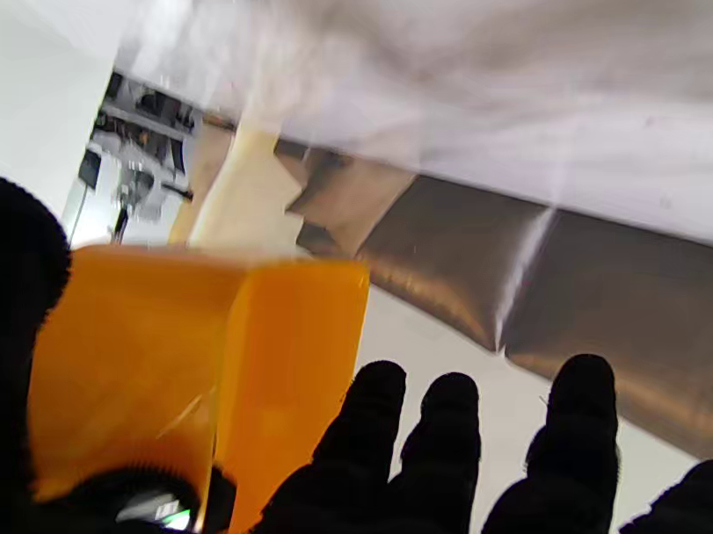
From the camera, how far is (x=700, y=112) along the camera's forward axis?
184 millimetres

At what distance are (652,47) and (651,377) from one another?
14.24 inches

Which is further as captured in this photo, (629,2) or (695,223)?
(695,223)

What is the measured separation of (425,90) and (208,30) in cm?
16.9

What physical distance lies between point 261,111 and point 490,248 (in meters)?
0.347

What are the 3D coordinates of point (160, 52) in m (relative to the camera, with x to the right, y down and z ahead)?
(-0.198, -0.219, 0.508)

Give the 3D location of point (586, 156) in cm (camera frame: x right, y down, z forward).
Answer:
(15.2, -7.2, 30.3)

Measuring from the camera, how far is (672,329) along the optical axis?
41.8cm

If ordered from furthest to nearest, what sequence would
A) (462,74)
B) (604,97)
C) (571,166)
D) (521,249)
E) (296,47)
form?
(521,249) > (571,166) > (296,47) > (462,74) > (604,97)

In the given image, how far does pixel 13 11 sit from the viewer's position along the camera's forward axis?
63.1 centimetres

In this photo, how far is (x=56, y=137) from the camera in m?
0.976

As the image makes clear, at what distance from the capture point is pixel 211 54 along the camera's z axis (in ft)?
1.429

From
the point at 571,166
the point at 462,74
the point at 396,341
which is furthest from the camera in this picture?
the point at 396,341

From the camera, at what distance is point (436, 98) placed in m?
0.304

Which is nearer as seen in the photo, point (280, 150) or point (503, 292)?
point (503, 292)

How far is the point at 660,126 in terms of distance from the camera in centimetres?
21.2

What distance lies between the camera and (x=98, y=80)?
3.206 feet

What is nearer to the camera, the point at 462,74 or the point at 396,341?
the point at 462,74

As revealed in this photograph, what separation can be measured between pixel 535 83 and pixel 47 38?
0.895 m

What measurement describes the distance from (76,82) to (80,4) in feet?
1.923

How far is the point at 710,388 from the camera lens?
0.388m

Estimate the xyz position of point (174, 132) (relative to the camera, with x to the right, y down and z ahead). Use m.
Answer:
(-1.023, -0.767, 2.831)

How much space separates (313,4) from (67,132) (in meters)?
0.935
